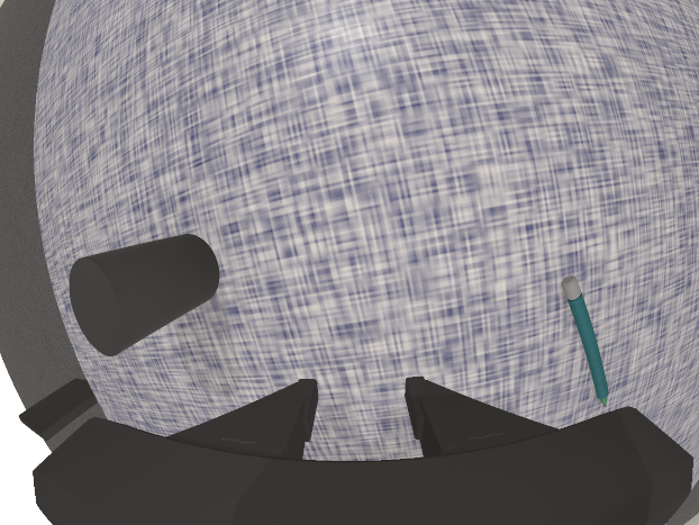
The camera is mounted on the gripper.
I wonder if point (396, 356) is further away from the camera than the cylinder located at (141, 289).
Yes.

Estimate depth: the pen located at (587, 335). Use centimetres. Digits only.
10.2

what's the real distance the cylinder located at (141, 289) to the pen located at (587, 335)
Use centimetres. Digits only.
17.7

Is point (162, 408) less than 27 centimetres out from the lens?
Yes.

